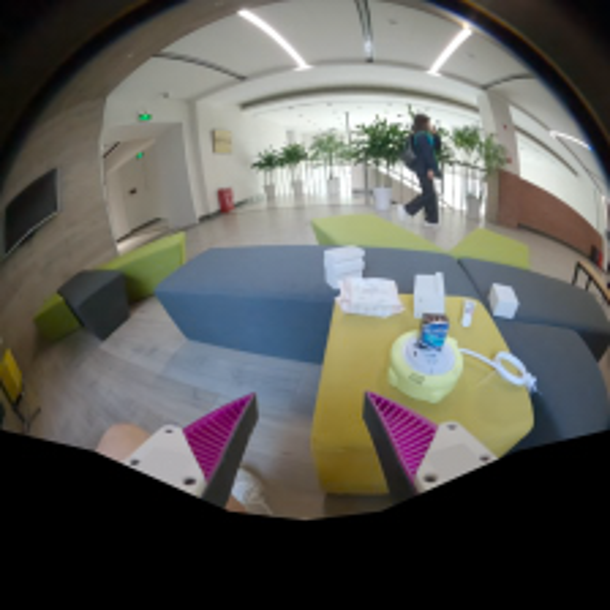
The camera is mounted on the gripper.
depth from camera for the surface at (x=159, y=230)
Report lengths in m. Reply in plain English. -> Along the camera's viewing axis, the surface at (x=159, y=230) is 4.75 m out.
how far away is the surface at (x=191, y=162) from the camera in this shot
Report lengths in m. Reply in plain English. -> The surface at (x=191, y=162) has a depth from the camera of 3.94 m.
Next: the yellow table near (x=347, y=401) or the surface at (x=270, y=349), which is closer to the camera? Reply in plain English. -> Between the yellow table near (x=347, y=401) and the surface at (x=270, y=349), the lens is nearest to the yellow table near (x=347, y=401).
0.2 m — is the surface at (x=349, y=333) closer than that to the camera? (yes/no) -> no
